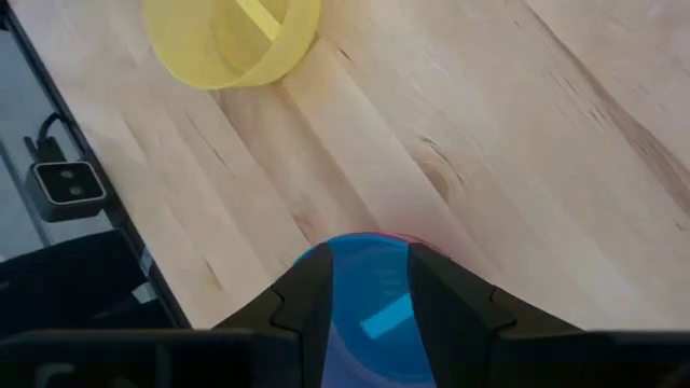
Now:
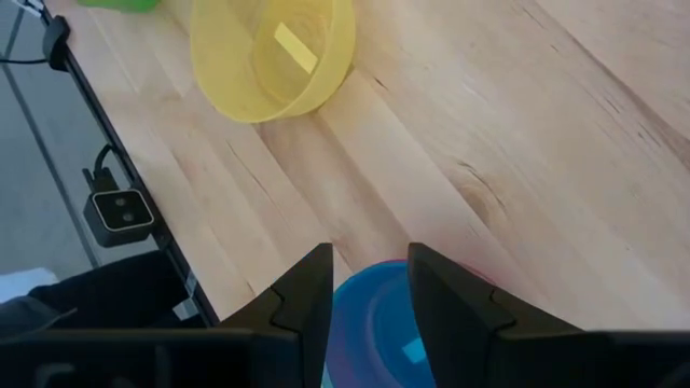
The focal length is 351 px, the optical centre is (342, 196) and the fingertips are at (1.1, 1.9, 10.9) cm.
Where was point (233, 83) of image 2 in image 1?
[191, 48]
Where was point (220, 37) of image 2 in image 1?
out of view
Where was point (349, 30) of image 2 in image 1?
out of view
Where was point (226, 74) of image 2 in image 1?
[184, 39]
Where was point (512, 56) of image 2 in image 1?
[477, 31]
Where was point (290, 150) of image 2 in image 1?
[252, 122]
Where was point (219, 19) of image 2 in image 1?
out of view
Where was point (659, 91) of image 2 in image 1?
[613, 72]
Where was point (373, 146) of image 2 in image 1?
[337, 119]
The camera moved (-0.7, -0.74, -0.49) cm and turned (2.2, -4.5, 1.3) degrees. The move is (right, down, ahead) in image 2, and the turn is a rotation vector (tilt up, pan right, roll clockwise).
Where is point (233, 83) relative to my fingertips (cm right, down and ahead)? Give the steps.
In image 1: (191, 48)
Lens distortion: small
Without the rotation = (191, 48) rotated by (-2.2, 4.5, -1.3) degrees = (222, 71)
Disparity in y = 71 - 83 = -12 px
Pixels from centre = 71 - 196 = -125 px
Depth = (focal length × move down - pixels from centre × move ahead) / disparity = (351 × (-0.74) - (-125) × (-0.49)) / (-12) = (-259.74 - 61.25) / (-12) = -320.99 / (-12) = 26.7 cm
Right of the camera = (x - centre x) × depth / focal length = (233 - 342) × 26.7 / 351 = -8.3 cm
Down from the camera = (y - centre y) × depth / focal length = (83 - 196) × 26.7 / 351 = -8.6 cm
From the fingertips = (right, down, depth) - fingertips = (-8.3, -8.6, 26.7) - (1.1, 1.9, 10.9) = (-9.4, -10.5, 15.8) cm
Between the fingers? no
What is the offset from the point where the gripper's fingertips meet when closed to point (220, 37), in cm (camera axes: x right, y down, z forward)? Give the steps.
In image 1: out of view, so can't triangulate
Depth by eye ≈ 26.8 cm
Right of the camera ≈ -9.4 cm
Down from the camera ≈ -12.3 cm
From the fingertips = (right, down, depth) - fingertips = (-9.4, -12.3, 26.8) - (1.1, 1.9, 10.9) = (-10.5, -14.2, 15.9) cm
Between the fingers? no
